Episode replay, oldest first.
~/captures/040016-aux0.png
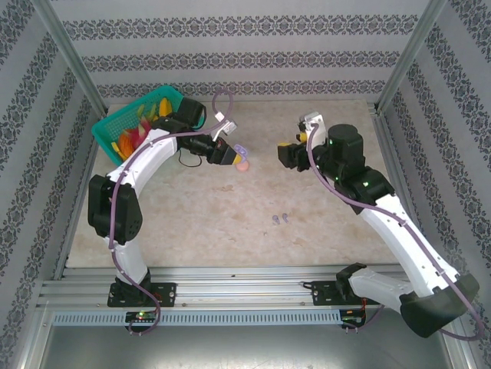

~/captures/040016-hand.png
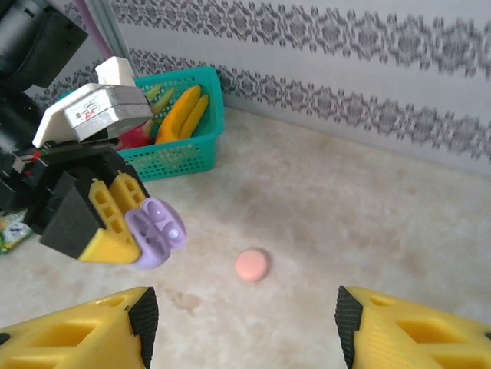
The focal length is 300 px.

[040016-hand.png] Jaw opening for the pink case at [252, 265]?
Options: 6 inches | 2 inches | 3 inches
2 inches
